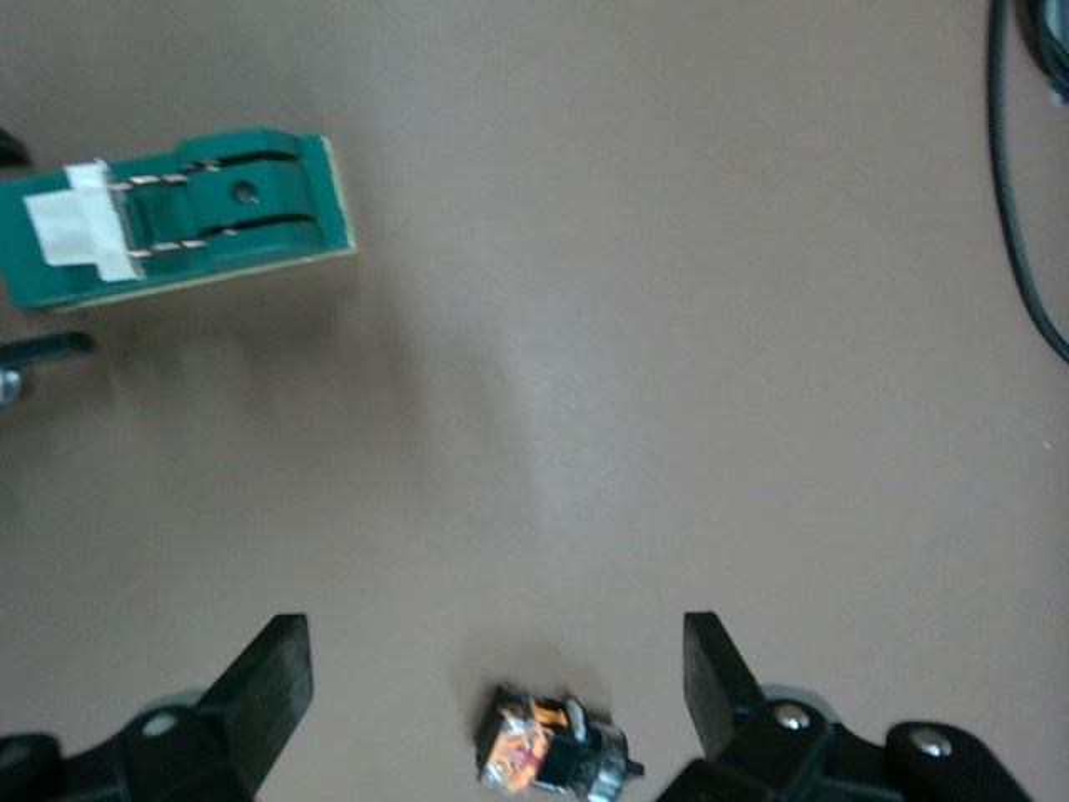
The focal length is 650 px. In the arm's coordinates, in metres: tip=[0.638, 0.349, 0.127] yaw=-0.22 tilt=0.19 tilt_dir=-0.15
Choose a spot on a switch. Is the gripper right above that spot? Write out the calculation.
Switch: at (176, 216)
Where the gripper would land: (456, 505)
Gap right in the picture ~ -0.101 m
Gap up in the picture ~ 0.121 m
Picture right, in the arm's axes = (cos(yaw), sin(yaw)) = (cos(-0.22), sin(-0.22)) = (0.976, -0.218)
Picture up, in the arm's axes = (-sin(yaw), cos(yaw)) = (0.218, 0.976)
Move = gap right * picture right + gap up * picture up = -0.101 * (0.976, -0.218) + 0.121 * (0.218, 0.976) = (-0.072, 0.140) m
New position = tip + move = (0.638, 0.349) + (-0.072, 0.140) = (0.566, 0.489) m
Distance to move = sqrt((-0.072)**2 + 0.140**2) = 0.157 m
Lined up (within 0.02 m)? 0.157 >= 0.02, so no
